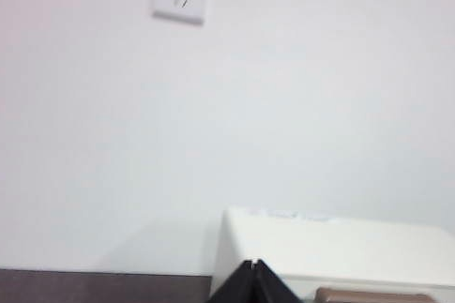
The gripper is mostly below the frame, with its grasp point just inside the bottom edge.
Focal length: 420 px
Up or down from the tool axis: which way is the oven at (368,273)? Move the gripper down.
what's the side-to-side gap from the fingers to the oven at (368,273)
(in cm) Roughly 13.1 cm to the right.
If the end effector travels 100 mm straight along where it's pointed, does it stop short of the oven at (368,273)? Yes.
